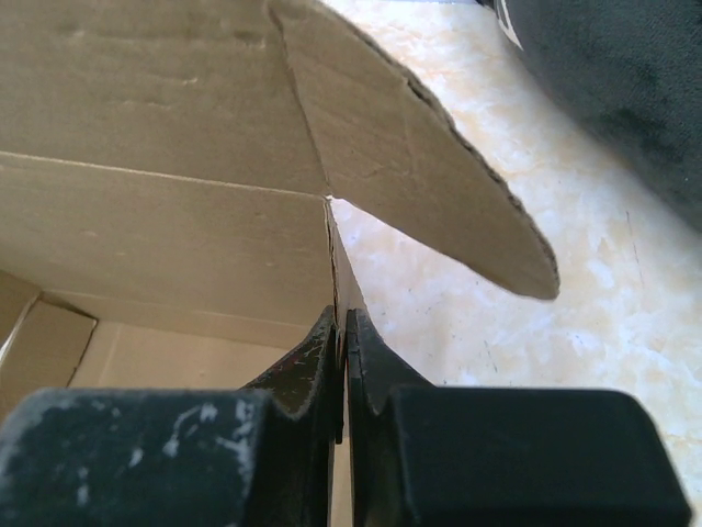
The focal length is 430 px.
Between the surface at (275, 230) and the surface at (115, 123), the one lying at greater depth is the surface at (275, 230).
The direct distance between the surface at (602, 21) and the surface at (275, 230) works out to 0.246 m.
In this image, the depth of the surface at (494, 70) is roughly 0.416 m.
